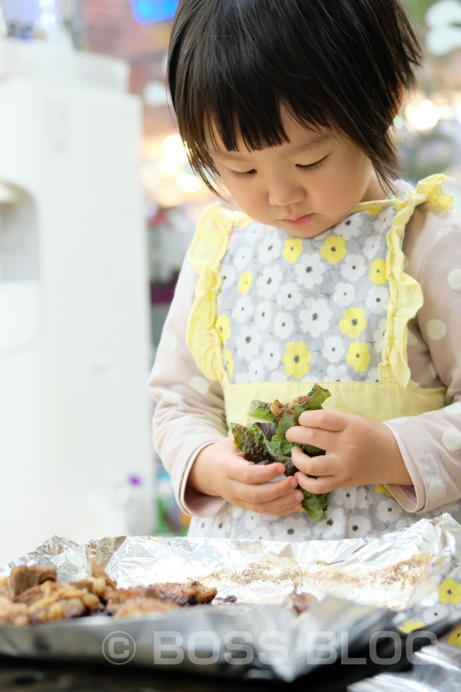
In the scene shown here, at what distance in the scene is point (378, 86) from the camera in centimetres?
68

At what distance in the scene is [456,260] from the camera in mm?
725

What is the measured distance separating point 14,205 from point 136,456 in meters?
0.74

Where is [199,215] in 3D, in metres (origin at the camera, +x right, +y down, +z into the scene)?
(-0.10, -0.41, 2.24)

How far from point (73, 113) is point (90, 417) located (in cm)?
77

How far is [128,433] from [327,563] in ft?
4.65

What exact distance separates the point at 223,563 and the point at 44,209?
1.30 metres

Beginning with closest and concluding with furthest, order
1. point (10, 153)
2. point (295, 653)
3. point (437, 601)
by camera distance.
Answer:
point (295, 653) → point (437, 601) → point (10, 153)

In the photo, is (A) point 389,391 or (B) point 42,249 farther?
(B) point 42,249

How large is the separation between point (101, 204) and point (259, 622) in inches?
64.1

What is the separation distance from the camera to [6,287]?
163cm

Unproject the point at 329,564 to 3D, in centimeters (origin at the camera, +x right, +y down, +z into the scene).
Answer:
(8, 18, 58)

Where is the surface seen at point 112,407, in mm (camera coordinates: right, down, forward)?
(-316, 164, 1909)

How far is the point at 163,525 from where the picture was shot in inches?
86.2

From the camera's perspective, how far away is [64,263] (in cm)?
178

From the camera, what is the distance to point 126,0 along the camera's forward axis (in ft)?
7.27

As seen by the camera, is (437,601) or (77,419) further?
(77,419)

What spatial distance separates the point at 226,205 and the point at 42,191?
0.74 m

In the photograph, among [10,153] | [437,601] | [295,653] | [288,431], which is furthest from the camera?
[10,153]

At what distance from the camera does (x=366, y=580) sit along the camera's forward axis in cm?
53

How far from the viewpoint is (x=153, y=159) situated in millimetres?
2340

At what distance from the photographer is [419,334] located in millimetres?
757

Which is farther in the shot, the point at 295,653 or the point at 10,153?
the point at 10,153
